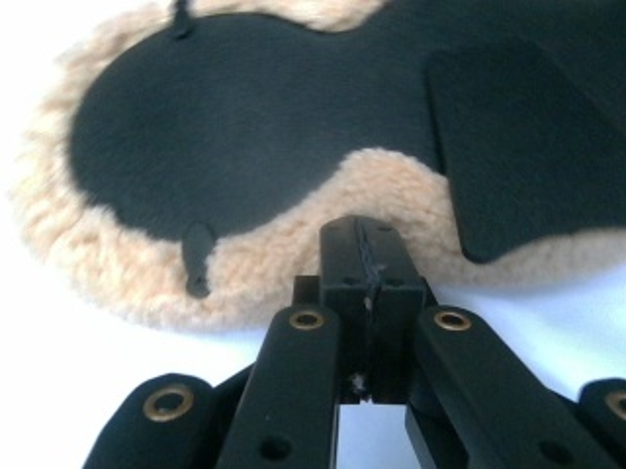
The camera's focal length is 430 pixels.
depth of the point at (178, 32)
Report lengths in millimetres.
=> 173 millimetres
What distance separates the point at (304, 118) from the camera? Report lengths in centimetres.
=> 15.8 centimetres
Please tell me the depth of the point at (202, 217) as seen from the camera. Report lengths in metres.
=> 0.142 metres
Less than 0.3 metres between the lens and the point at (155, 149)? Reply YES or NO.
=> YES
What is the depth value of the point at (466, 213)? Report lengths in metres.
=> 0.128 metres
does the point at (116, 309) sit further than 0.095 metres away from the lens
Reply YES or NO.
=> YES
